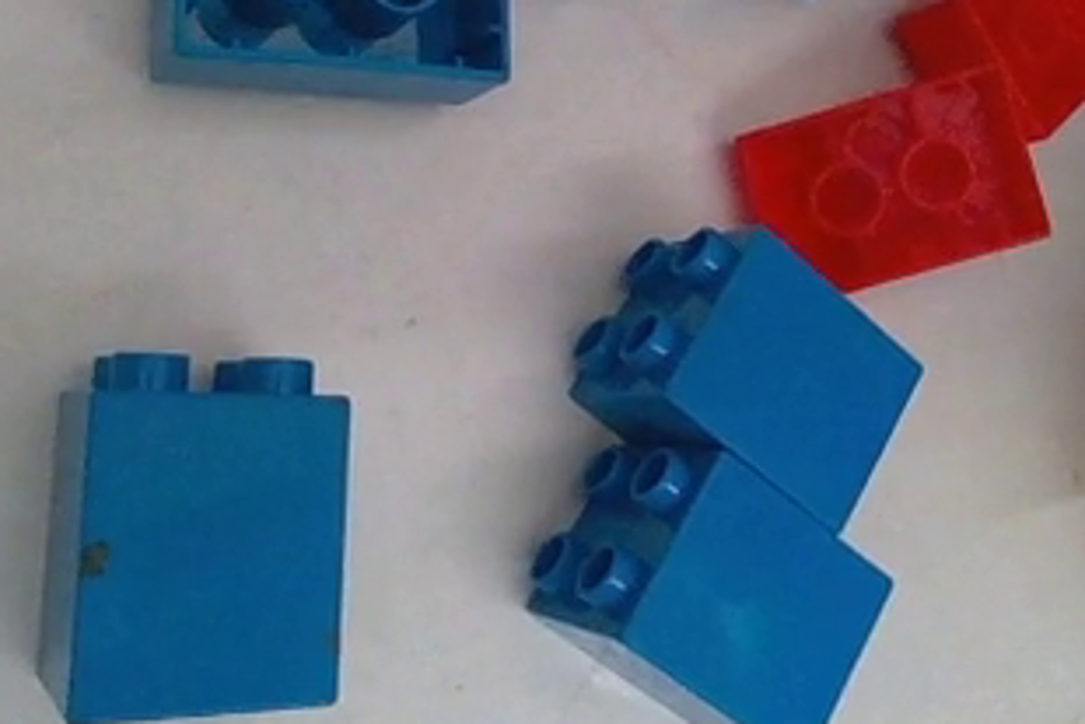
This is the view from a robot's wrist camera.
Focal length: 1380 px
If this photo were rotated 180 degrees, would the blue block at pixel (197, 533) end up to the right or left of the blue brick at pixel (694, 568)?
right
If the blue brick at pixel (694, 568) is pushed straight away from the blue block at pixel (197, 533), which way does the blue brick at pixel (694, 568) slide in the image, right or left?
right
